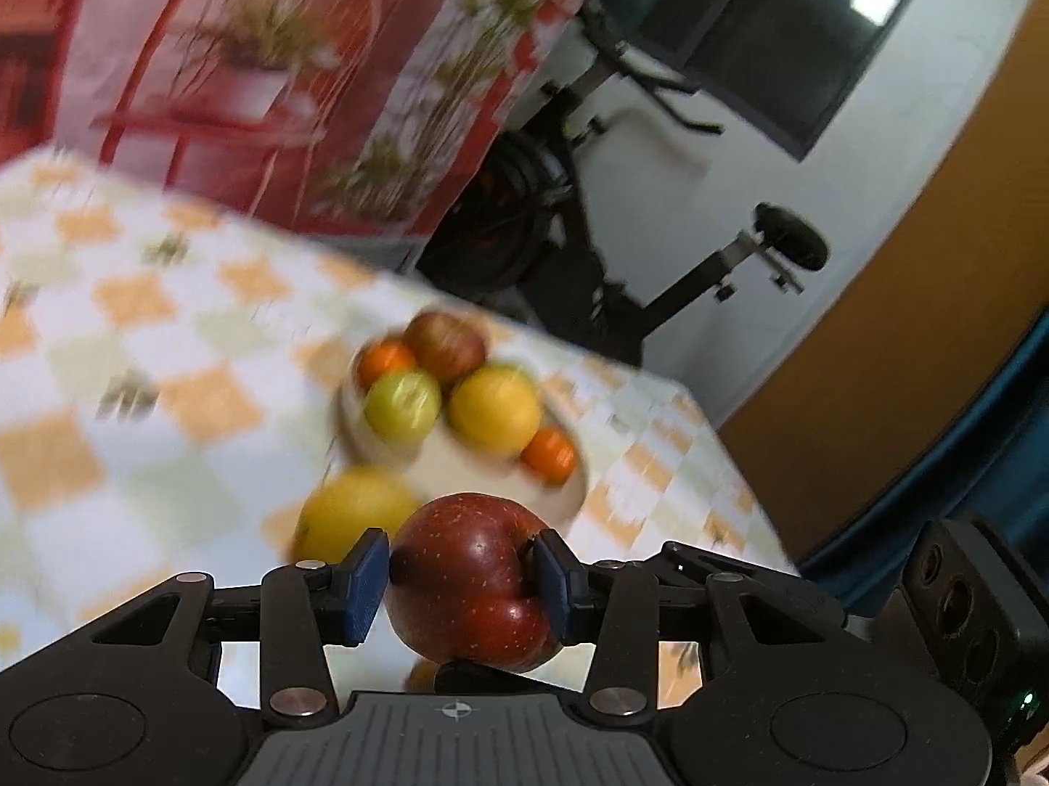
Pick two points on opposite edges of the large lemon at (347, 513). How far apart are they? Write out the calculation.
Actual size ≈ 6.3 cm
Edges: (294, 537), (410, 486)
Size in pixels = √((410 − 294)² + (537 − 486)²) = 127 px
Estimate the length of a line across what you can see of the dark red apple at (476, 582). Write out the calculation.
Actual size ≈ 4.8 cm
Edges: (468, 660), (487, 495)
Size in pixels = √((487 − 468)² + (660 − 495)²) = 166 px
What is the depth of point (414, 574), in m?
0.145
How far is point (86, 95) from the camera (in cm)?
51.8
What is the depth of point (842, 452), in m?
0.806
